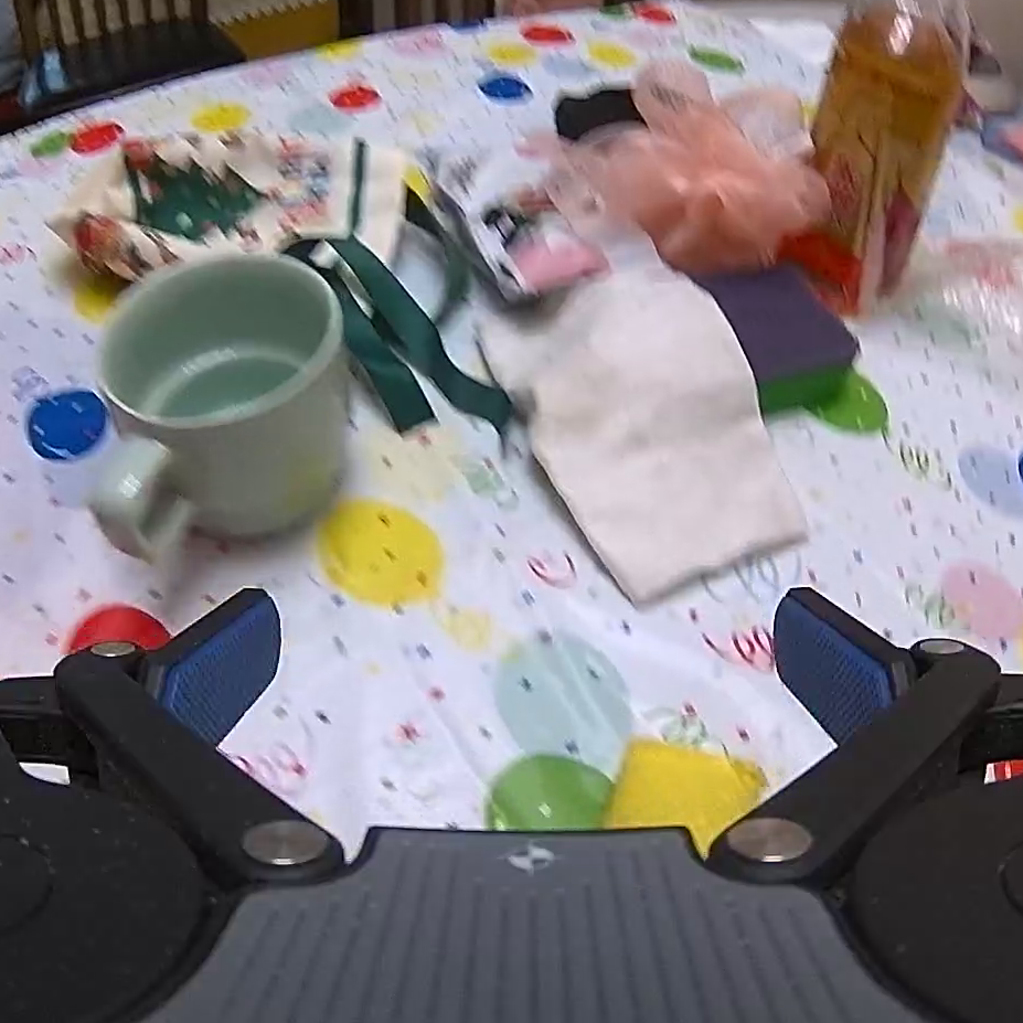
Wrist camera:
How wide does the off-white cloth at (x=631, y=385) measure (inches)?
Probably around 3.6 inches.
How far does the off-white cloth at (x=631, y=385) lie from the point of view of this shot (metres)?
Roughly 0.320 metres from the viewpoint.
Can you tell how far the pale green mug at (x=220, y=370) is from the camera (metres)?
It's about 0.314 metres away.
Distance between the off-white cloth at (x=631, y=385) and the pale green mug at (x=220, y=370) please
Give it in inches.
Close to 6.4 inches.
